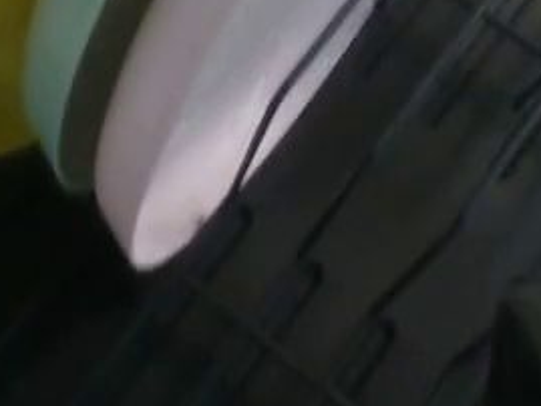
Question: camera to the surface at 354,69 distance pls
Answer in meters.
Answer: 0.435

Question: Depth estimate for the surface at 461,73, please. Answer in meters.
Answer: 0.436

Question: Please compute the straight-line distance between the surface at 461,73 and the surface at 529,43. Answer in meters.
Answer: 0.028

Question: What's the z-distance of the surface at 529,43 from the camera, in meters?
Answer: 0.443

